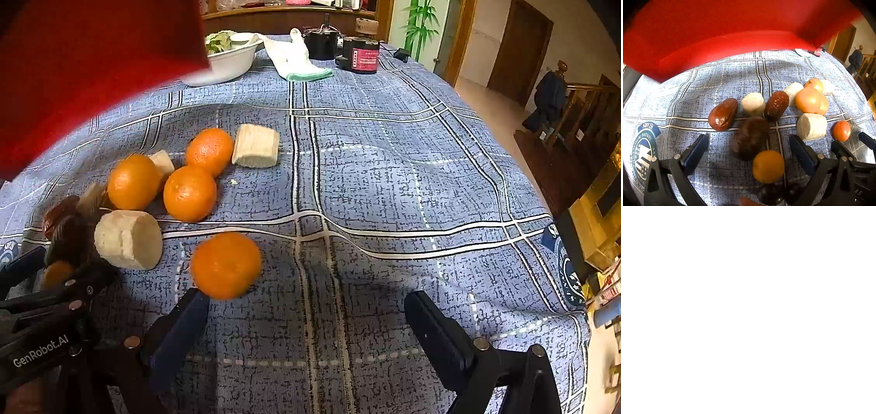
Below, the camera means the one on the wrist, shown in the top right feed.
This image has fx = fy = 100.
Query: Of the blue checked tablecloth at (733, 74) and the blurred orange at (768, 166), which one is farther from the camera?
Result: the blue checked tablecloth
Query: Width of the blurred date at (749, 138) greater than 0.8 inches? (Y/N)
Result: Y
Query: How far are the blue checked tablecloth at (733, 74) and the blurred orange at (768, 166) from each other?
Result: around 6.5 inches
